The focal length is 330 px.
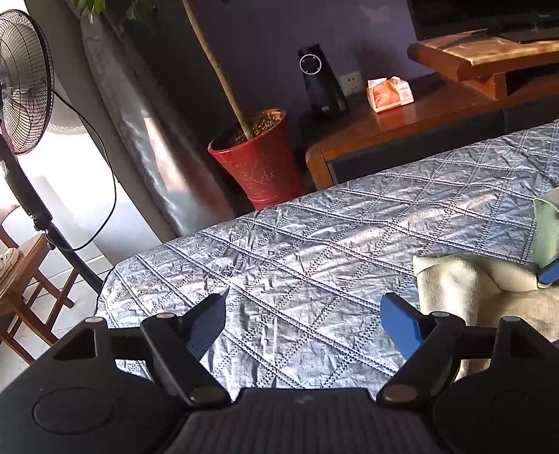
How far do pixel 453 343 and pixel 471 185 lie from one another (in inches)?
12.88

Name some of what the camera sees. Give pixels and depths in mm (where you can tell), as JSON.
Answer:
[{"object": "red plant pot", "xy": [258, 162], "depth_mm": 852}, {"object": "garment", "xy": [460, 289], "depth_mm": 206}, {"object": "floor fan", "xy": [12, 83]}, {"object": "wooden TV stand", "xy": [517, 52], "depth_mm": 629}]

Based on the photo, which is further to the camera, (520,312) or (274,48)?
(274,48)

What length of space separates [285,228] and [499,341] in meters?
0.354

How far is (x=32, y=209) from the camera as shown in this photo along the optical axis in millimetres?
670

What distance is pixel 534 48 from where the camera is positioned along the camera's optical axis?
623mm

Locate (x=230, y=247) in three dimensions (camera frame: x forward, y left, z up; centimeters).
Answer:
(43.6, 6.5, -2.7)

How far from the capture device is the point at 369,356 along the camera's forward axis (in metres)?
0.244

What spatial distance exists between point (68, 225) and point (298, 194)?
0.802 meters

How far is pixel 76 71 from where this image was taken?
728 mm

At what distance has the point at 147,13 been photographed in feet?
2.209

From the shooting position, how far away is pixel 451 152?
411mm

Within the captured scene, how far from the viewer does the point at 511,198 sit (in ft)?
0.976

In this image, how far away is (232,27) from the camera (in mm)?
979

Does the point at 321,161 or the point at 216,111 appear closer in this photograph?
the point at 321,161

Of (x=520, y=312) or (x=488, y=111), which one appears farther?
(x=488, y=111)

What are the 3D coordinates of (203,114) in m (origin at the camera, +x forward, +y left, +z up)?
(1.098, 0.273, 0.395)

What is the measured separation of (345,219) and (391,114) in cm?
62.5
